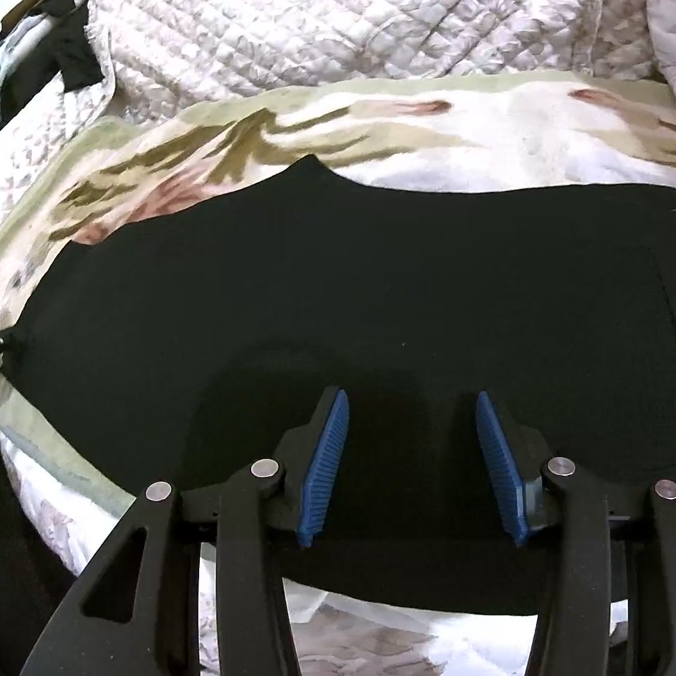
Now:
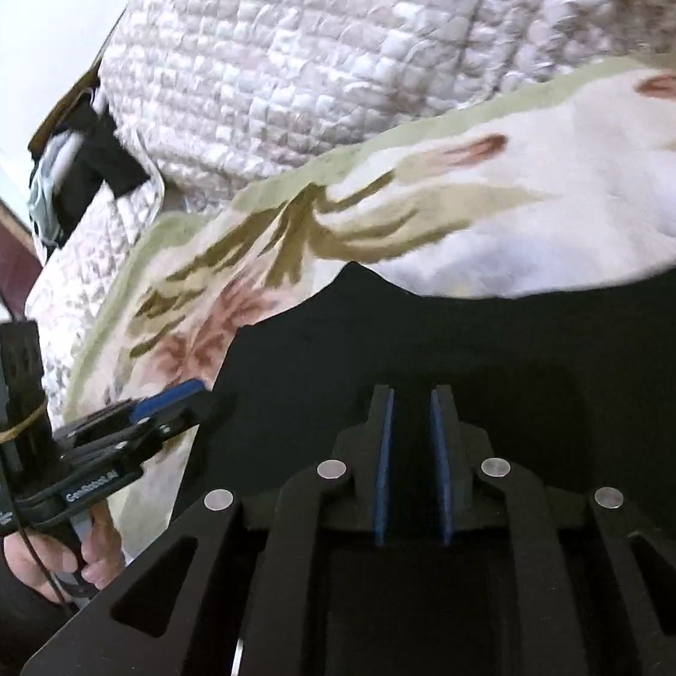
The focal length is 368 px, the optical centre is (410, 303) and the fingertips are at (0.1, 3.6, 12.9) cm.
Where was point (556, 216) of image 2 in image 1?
[484, 158]
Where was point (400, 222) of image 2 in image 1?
[349, 144]
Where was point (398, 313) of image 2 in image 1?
[345, 195]
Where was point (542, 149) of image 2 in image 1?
[479, 117]
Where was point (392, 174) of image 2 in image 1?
[346, 110]
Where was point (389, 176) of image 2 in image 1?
[343, 111]
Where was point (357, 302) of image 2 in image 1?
[308, 185]
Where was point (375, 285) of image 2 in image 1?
[329, 174]
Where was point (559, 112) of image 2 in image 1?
[498, 96]
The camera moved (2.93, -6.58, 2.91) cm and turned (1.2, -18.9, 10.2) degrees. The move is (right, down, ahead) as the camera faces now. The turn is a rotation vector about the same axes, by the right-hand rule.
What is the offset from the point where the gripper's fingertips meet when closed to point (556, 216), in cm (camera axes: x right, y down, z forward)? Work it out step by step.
Match in image 1: (484, 158)
Lens distortion: too large to triangulate
Depth ≈ 19.8 cm
Right of the camera ≈ 8.5 cm
Down from the camera ≈ -5.1 cm
Offset = (right, down, depth) − fingertips = (8.5, -5.1, 19.8) − (0.1, 3.6, 12.9) = (8.4, -8.7, 6.9) cm
Is that point where the fingertips would close? no
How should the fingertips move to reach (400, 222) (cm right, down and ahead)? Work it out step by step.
Match in image 1: (349, 144)
Lens distortion: too large to triangulate
Depth ≈ 26.3 cm
Right of the camera = (x − centre x) × depth / focal length = (400 − 410) × 26.3 / 368 = -0.7 cm
Down from the camera = (y − centre y) × depth / focal length = (222 − 303) × 26.3 / 368 = -5.8 cm
Offset = (right, down, depth) − fingertips = (-0.7, -5.8, 26.3) − (0.1, 3.6, 12.9) = (-0.8, -9.4, 13.4) cm
Is that point where the fingertips would close? no
